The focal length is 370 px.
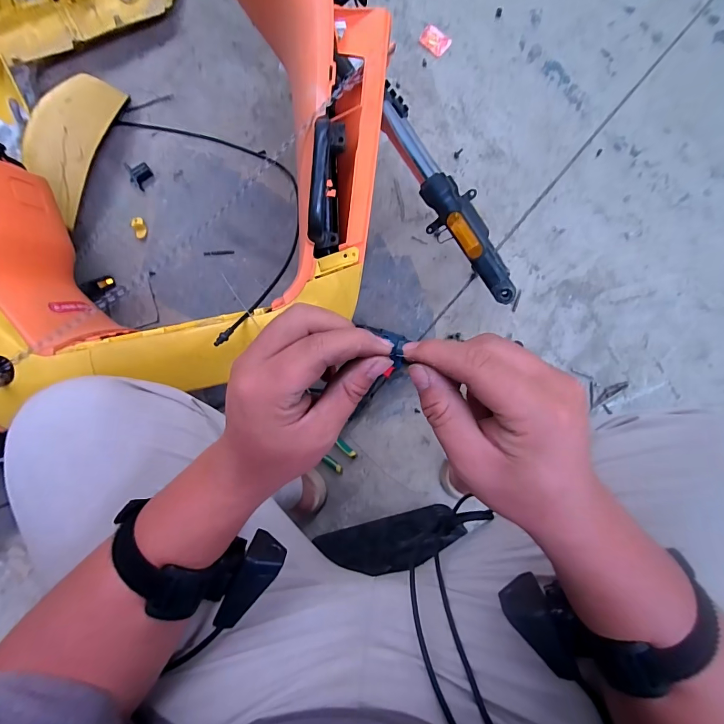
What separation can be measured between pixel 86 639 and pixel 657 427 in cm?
46.6

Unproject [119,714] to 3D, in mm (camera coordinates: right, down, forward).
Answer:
(-167, 242, 254)

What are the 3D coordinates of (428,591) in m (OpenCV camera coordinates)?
(0.067, 0.234, 0.376)

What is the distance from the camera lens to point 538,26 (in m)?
0.83

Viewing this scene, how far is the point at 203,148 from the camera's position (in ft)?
2.76

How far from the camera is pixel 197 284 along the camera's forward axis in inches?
32.12

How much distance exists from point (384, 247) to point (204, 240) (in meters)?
0.40

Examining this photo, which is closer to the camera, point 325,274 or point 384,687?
point 384,687

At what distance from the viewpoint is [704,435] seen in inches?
11.91

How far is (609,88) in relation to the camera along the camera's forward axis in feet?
2.71

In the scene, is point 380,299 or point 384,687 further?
point 380,299

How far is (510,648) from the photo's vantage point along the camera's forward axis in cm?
33.1

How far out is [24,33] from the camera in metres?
0.82

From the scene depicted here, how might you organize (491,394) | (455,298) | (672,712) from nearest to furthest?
(491,394)
(672,712)
(455,298)

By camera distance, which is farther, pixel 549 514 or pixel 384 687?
pixel 384 687

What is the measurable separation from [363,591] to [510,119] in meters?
0.96

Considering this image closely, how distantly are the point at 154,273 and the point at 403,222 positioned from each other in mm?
563

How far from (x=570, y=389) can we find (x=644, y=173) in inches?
36.67

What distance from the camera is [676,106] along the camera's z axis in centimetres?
82.1

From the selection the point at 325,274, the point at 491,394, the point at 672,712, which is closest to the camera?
the point at 491,394

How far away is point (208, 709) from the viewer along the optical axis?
0.999 feet

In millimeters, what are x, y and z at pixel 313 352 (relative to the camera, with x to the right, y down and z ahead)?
(-26, -5, 200)

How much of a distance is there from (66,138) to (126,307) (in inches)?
13.53
